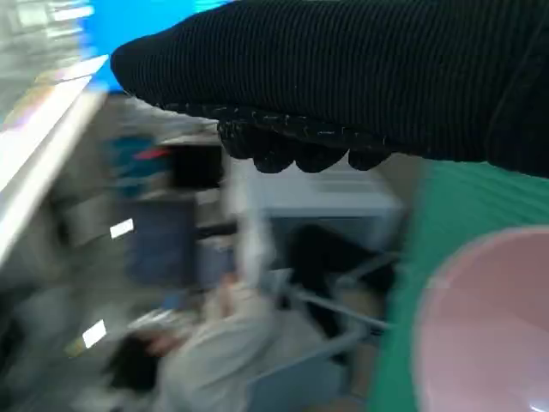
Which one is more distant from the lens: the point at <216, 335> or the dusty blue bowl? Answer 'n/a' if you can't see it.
n/a
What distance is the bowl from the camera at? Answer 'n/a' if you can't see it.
about 19.8 cm
